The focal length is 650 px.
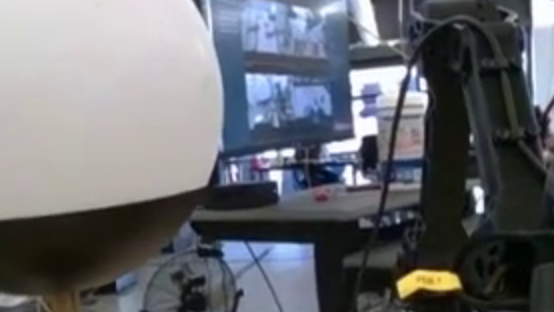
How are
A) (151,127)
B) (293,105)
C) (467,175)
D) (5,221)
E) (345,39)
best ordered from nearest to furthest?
1. (5,221)
2. (151,127)
3. (467,175)
4. (293,105)
5. (345,39)

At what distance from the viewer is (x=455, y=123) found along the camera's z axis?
0.655 meters

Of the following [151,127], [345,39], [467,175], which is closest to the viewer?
[151,127]

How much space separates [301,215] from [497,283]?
790 millimetres

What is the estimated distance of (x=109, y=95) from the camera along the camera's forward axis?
0.283 metres

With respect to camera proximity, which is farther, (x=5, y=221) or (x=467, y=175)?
(x=467, y=175)

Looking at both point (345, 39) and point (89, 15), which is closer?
point (89, 15)

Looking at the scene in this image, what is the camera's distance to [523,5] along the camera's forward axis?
4.919 metres

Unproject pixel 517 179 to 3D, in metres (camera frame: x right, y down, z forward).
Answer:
(0.171, 0.017, 0.471)

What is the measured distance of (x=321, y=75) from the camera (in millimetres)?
1690

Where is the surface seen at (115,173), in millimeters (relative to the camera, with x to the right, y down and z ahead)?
(-72, 8, 285)

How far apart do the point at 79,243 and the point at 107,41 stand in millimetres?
91

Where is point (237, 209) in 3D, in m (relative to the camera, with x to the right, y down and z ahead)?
(-0.083, 0.111, 1.335)

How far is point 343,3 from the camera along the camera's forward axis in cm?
183.1

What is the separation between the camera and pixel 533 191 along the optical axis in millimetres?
466

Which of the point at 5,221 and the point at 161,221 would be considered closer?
the point at 5,221

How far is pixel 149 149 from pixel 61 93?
46 millimetres

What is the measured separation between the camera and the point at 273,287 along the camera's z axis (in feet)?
10.908

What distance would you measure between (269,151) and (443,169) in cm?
79.6

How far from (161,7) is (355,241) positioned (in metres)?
0.871

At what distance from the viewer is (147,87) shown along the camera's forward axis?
11.61 inches

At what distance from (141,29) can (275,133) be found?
46.76 inches

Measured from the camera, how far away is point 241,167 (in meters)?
1.374
